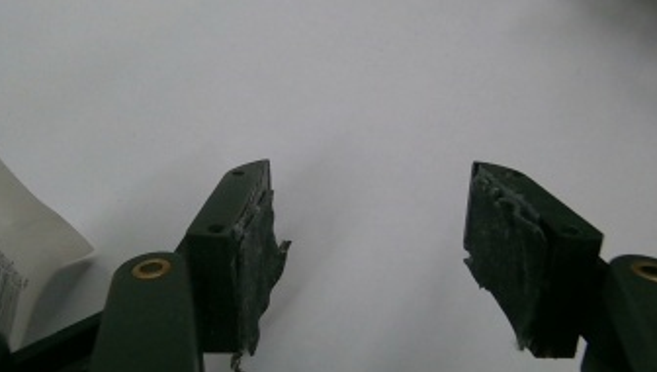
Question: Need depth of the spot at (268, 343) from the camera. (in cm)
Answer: 12 centimeters

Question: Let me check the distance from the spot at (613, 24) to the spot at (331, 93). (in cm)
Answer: 17 centimeters

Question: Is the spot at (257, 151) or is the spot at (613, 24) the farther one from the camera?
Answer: the spot at (613, 24)

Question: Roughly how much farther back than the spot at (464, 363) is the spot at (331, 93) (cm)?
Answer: 3 centimeters

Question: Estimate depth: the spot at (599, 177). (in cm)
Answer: 18 centimeters

